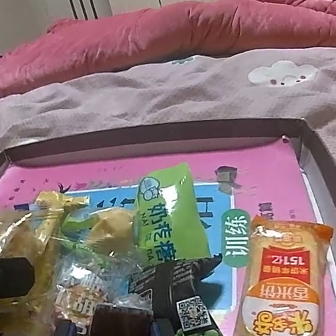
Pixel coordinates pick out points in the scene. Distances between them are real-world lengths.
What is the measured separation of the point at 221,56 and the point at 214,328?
0.643 metres

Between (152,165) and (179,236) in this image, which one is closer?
(179,236)

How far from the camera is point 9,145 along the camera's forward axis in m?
0.370

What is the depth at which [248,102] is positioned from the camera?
33.3 centimetres

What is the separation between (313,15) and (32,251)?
2.378 ft

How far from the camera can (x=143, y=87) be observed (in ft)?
1.423

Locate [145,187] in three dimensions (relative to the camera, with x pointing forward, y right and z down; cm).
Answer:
(20.3, -1.5, 1.3)

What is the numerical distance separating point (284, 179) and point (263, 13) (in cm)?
53.5

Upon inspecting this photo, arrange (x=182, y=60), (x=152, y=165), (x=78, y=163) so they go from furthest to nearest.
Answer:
1. (x=182, y=60)
2. (x=78, y=163)
3. (x=152, y=165)

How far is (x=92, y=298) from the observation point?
13.3cm

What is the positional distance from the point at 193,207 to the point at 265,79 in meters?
0.284

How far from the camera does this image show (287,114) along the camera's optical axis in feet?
0.971

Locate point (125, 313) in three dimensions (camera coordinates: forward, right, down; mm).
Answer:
(112, -16, 55)

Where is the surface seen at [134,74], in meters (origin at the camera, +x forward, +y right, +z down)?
(0.473, -0.046, -0.144)

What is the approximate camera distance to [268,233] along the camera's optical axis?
0.163 m

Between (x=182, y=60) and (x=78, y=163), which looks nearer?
(x=78, y=163)

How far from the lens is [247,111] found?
12.56 inches

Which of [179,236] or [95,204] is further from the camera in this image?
[95,204]

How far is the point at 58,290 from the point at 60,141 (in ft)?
0.630

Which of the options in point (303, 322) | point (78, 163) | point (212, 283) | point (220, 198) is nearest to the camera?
point (303, 322)

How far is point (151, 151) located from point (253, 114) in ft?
0.359

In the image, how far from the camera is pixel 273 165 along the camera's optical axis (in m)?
0.249

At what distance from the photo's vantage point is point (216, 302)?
155mm
